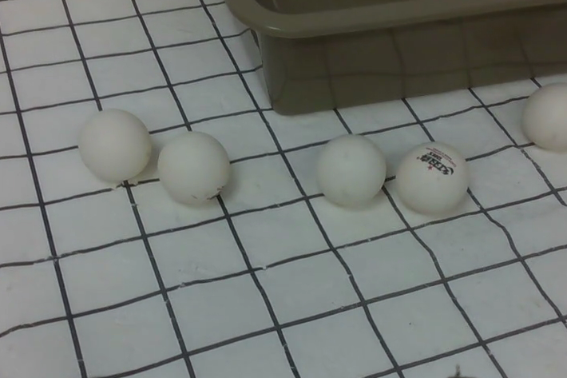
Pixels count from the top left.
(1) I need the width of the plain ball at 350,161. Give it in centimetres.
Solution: approx. 4.0 centimetres
